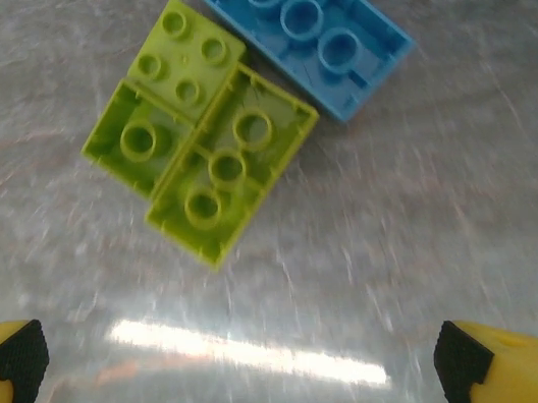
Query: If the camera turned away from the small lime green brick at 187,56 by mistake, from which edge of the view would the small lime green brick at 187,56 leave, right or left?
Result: left
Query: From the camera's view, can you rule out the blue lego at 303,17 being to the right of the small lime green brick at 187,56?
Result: no
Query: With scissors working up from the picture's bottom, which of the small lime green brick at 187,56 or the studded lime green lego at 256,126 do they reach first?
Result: the studded lime green lego
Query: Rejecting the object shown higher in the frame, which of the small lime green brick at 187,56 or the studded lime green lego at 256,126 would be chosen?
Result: the studded lime green lego
